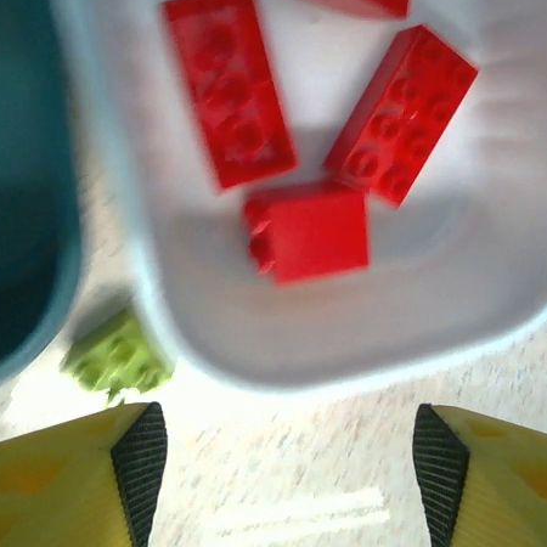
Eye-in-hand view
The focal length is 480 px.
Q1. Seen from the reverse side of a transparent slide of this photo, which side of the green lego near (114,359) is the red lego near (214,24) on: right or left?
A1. left

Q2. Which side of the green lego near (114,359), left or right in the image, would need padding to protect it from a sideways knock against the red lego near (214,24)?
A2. right

